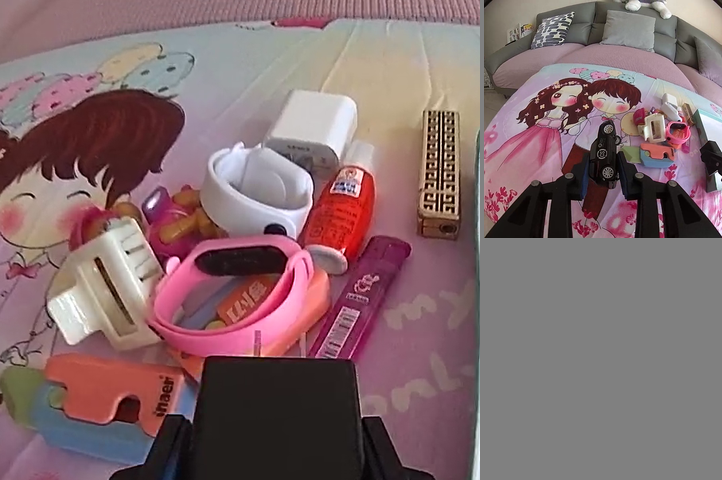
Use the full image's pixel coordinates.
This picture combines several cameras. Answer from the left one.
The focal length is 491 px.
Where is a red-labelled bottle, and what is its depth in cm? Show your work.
Pixel: (348, 209)
Edges: (321, 194), (371, 219)
Size in the image = sqrt((371 - 321)**2 + (219 - 194)**2) = 56 px
Actual size ~ 2.6 cm
Distance = focal length * actual size / size in the image = 491 * 2.6 / 56 = 22.8 cm
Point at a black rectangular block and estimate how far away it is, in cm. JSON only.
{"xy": [279, 455], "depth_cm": 9.8}
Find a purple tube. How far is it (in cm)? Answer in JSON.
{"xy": [362, 308], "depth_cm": 20.2}
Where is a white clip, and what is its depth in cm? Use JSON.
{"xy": [107, 288], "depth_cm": 21.1}
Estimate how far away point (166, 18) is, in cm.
43.3
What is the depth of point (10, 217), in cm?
29.1
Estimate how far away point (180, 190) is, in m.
0.267
